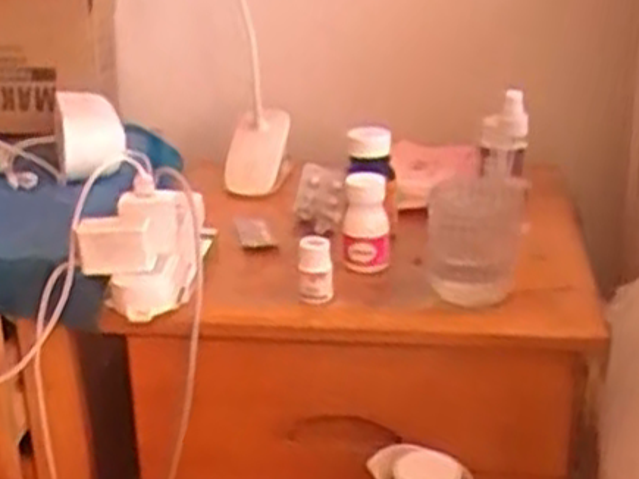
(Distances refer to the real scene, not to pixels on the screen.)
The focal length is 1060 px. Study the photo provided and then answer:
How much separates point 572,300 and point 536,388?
77 mm

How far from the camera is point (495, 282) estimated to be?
0.87 meters

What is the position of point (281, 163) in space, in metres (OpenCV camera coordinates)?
(-0.042, -0.084, 1.172)

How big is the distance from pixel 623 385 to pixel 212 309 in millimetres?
365

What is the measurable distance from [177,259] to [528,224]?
354 millimetres

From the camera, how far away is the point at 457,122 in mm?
1125

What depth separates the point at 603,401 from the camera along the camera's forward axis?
95.6 centimetres

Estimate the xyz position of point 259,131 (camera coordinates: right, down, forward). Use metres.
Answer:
(-0.065, -0.117, 1.148)

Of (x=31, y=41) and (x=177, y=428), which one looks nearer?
(x=177, y=428)

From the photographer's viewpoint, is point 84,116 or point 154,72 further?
point 154,72

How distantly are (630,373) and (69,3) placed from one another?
0.70 meters

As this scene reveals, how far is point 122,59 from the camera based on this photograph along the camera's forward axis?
4.148ft

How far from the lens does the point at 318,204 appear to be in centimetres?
107.8

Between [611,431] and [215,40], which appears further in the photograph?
[215,40]

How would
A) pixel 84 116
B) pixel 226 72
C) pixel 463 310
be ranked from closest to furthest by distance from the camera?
pixel 463 310
pixel 84 116
pixel 226 72

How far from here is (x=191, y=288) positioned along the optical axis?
895 millimetres

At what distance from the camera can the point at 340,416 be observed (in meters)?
0.90

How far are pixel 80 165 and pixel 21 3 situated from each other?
26.3cm

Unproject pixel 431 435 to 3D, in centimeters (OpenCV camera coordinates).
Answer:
(9.0, 15.9, 88.7)

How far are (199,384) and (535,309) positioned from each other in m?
0.29

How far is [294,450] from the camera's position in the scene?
92.4 centimetres

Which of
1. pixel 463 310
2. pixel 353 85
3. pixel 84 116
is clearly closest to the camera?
pixel 463 310
